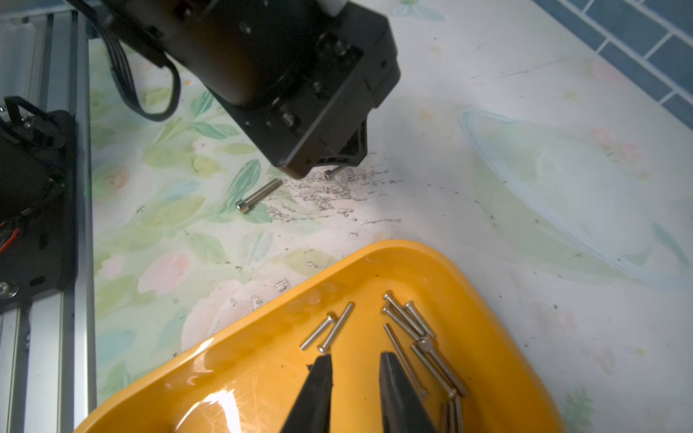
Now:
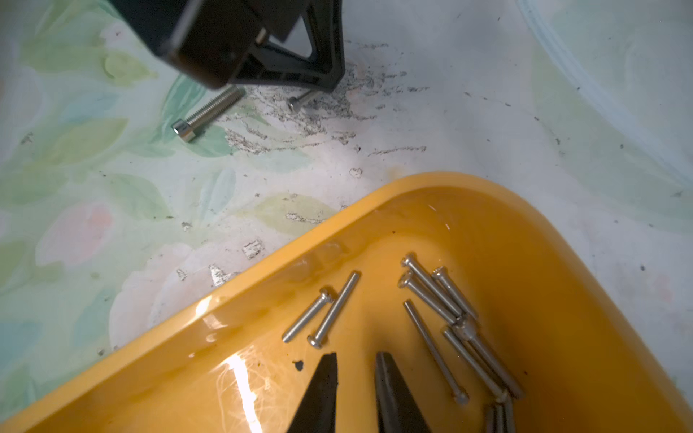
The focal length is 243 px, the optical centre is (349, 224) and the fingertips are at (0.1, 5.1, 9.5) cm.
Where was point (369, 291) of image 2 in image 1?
[360, 316]
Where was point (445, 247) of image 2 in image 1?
[412, 288]
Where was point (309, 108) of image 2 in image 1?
[323, 192]
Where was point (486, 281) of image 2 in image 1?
[438, 309]
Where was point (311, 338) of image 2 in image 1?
[319, 347]
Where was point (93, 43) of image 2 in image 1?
[187, 150]
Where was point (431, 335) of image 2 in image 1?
[402, 348]
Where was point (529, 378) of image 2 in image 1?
[472, 382]
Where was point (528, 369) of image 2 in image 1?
[471, 376]
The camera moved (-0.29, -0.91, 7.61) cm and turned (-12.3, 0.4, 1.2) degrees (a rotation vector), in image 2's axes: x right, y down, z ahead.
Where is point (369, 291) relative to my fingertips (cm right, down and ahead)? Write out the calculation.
In image 1: (360, 316)
Lens distortion: small, but non-square pixels can throw off triangulation
Depth by eye ≈ 14.3 cm
Right of the camera ≈ 1.2 cm
Down from the camera ≈ 3.7 cm
Offset = (right, down, depth) - fingertips = (1.2, 3.7, 14.3) - (0.1, 5.1, 9.5) = (1.1, -1.4, 4.8) cm
Between the fingers? no
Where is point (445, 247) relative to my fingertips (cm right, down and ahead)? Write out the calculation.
In image 1: (412, 288)
Lens distortion: small
Corrected for the turn = (412, 288) rotated by (12.3, -0.4, -1.2) degrees = (409, 233)
Shift in x = 409 - 445 = -36 px
Pixels from centre = 409 - 349 = 60 px
Depth = (focal length × move right - pixels from centre × move ahead) / shift = (243 × (-0.29) - 60 × 7.61) / (-36) = (-70.47 - 456.6) / (-36) = -527.07 / (-36) = 14.6 cm
Right of the camera = (x - centre x) × depth / focal length = (445 - 349) × 14.6 / 243 = 5.8 cm
Down from the camera = (y - centre y) × depth / focal length = (247 - 224) × 14.6 / 243 = 1.4 cm
Offset = (right, down, depth) - fingertips = (5.8, 1.4, 14.6) - (0.1, 5.1, 9.5) = (5.7, -3.7, 5.1) cm
Between the fingers? no
